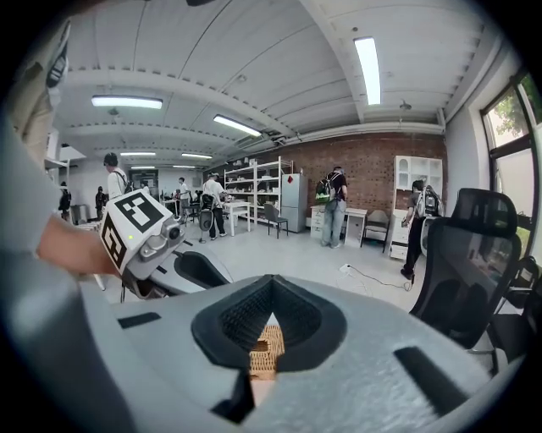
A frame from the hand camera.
Point <267, 95> is at a depth of 6.3 ft.
Point <286, 160> is at a depth of 12.8 ft.
Point <218, 213> is at a depth of 9.5 ft.
